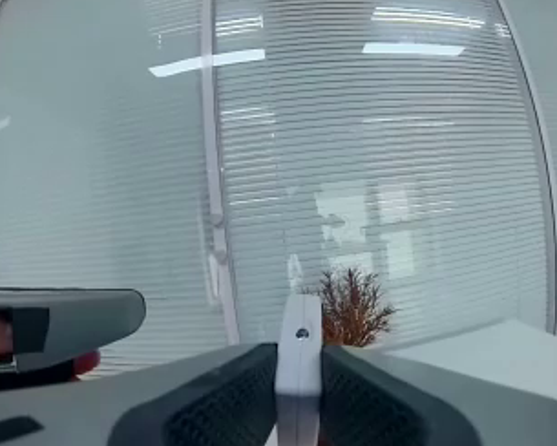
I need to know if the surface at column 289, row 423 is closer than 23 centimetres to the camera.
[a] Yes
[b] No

a

